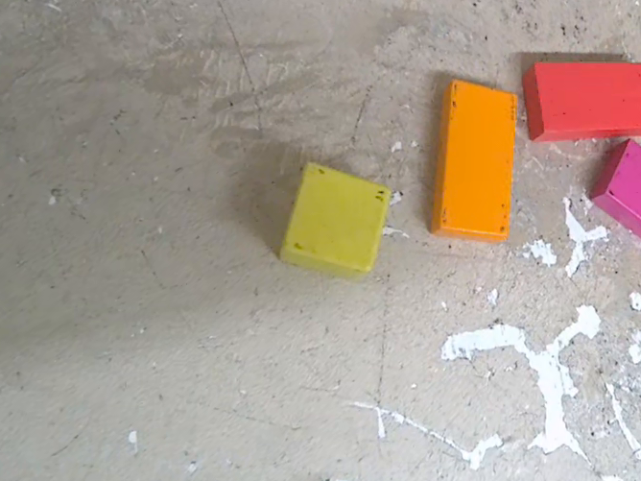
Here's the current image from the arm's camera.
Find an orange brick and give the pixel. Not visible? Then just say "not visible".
[475, 156]
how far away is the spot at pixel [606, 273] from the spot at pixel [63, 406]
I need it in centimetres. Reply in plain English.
The distance is about 20.2 centimeters.
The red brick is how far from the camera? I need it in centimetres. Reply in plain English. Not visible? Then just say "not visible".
It's about 25.9 centimeters away.
